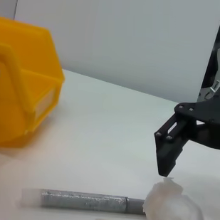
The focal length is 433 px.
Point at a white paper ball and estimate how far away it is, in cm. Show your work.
Pixel: (175, 213)
Endpoints: (143, 209), (201, 209)
Apparent span = 201 − 143 = 58 px
Actual span ≈ 4.9 cm
Depth = focal length × actual span / apparent span = 433 × 4.9 / 58 = 36.6 cm
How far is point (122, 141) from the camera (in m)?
0.580
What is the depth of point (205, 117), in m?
0.384
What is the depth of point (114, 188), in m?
0.457
